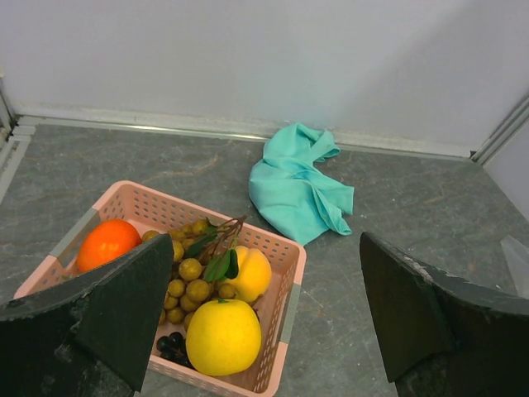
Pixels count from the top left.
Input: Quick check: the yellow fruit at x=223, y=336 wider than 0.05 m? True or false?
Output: True.
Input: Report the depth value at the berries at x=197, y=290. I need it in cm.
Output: About 38.3 cm.
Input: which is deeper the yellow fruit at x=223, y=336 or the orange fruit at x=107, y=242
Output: The orange fruit.
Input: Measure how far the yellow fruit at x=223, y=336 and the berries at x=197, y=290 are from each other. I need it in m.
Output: About 0.075 m.
